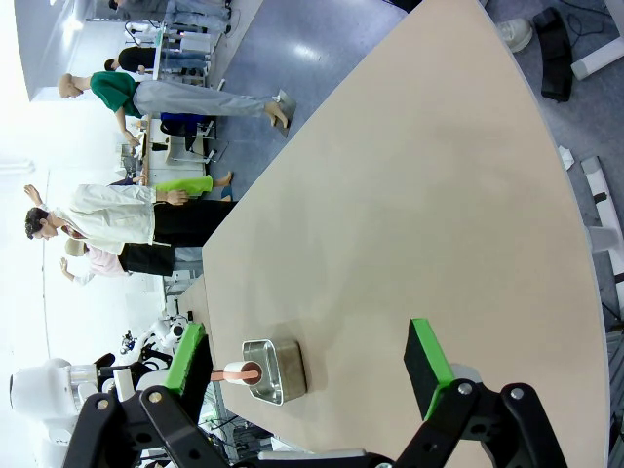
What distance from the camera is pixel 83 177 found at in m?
4.451

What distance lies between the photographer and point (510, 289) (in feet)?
0.962

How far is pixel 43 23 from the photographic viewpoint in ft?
10.299

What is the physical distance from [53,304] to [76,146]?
2392 millimetres

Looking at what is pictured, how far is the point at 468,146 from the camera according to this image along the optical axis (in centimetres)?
32.9

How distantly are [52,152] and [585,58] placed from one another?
19.361 feet

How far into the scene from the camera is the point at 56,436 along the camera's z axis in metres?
0.414

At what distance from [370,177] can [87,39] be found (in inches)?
214.26

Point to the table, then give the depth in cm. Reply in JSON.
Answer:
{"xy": [409, 195], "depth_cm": 40.3}

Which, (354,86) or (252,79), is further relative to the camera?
(252,79)

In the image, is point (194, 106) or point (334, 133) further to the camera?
point (194, 106)

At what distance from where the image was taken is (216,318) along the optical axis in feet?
3.642

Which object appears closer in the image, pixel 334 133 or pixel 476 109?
pixel 476 109

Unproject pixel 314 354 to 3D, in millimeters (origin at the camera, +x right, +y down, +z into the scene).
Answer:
(3, 197, 595)

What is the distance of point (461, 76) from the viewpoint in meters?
0.326

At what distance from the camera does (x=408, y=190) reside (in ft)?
1.335

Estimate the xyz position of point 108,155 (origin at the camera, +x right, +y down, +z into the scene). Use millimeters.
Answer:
(-3072, -1288, 4609)

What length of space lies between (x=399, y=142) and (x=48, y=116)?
18.748 feet
